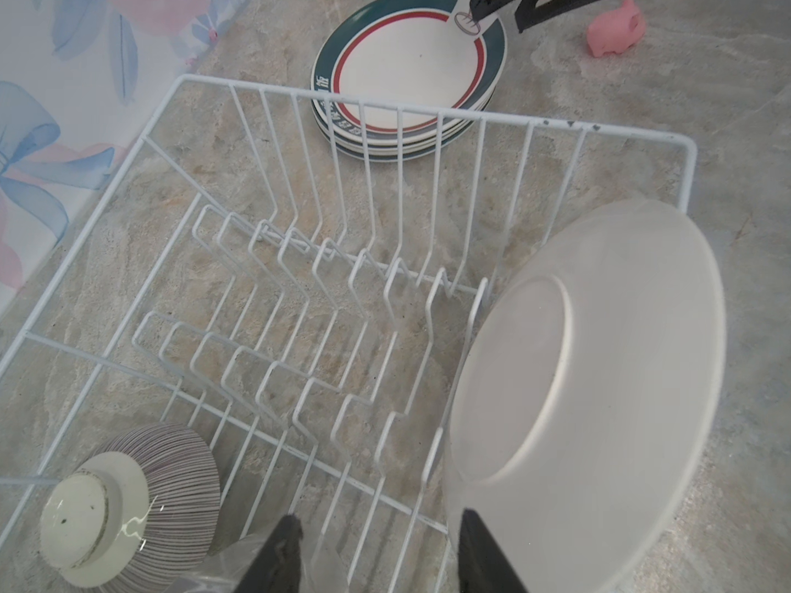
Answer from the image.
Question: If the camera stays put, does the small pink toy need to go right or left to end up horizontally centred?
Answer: Left.

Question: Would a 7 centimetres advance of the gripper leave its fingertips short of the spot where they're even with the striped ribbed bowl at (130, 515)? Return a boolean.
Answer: True

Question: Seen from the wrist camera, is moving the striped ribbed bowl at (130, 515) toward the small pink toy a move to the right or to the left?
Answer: Right.

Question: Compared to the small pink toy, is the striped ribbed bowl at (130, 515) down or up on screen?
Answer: Down.

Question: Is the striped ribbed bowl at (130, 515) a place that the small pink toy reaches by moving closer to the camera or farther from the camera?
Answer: Closer.

